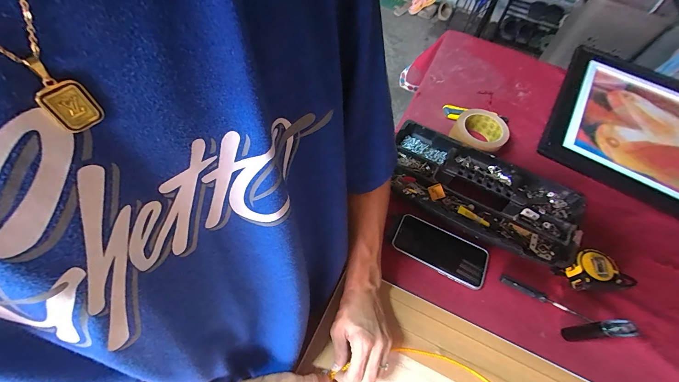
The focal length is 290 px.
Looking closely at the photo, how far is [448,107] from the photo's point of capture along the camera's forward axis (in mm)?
680

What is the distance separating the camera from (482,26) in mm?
2214

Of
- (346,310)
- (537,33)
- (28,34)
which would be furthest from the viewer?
(537,33)

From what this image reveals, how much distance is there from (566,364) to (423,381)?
219mm

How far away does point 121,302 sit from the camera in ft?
0.529

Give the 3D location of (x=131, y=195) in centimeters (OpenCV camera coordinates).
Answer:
(-10.4, 0.2, 14.6)

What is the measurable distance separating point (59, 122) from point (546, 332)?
1.961 ft

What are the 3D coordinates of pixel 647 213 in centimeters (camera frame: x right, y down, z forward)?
(59.5, 4.4, 56.4)

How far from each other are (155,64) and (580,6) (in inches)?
104.46

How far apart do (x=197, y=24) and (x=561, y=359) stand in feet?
1.917

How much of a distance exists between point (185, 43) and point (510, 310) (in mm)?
542

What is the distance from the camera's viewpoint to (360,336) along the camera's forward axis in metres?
0.350

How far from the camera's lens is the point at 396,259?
1.606 ft

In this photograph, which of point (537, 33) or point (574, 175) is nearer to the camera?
point (574, 175)

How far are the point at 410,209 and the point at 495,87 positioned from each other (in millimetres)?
456

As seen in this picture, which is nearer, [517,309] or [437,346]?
[437,346]

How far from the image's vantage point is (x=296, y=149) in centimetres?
21.9

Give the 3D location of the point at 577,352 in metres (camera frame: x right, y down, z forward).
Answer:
(0.356, 0.242, 0.438)

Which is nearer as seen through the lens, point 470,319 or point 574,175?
point 470,319

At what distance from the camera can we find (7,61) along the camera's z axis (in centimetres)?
9.5

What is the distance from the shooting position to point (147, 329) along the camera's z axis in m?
0.185

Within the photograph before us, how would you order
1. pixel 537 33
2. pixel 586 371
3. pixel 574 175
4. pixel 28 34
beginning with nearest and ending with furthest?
pixel 28 34
pixel 586 371
pixel 574 175
pixel 537 33

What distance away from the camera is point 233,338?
0.921 feet
